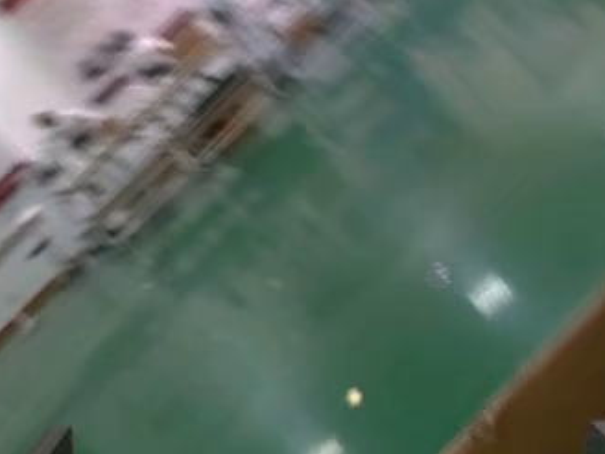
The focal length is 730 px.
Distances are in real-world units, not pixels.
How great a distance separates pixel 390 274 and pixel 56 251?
4743 millimetres

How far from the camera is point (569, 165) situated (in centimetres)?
237.4

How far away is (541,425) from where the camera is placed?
35.8 cm

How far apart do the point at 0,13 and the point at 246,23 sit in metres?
2.19

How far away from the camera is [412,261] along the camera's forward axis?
2.70 meters

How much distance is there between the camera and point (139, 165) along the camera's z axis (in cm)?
658.3

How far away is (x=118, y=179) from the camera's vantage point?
21.690 ft

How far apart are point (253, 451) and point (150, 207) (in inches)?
173.77

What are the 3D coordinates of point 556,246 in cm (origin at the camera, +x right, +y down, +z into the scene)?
(73.7, 5.3, 212.3)

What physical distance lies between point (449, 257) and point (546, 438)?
2196mm

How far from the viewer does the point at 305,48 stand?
6399 mm

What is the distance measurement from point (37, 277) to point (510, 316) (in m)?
5.54

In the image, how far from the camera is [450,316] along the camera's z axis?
2273mm

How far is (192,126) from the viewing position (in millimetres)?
6497

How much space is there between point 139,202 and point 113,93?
1020 mm

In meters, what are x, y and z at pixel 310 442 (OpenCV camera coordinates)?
(0.026, 0.660, 2.336)

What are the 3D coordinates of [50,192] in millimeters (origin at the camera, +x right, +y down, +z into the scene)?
(-2293, -316, 6599)

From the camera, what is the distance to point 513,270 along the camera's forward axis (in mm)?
2199
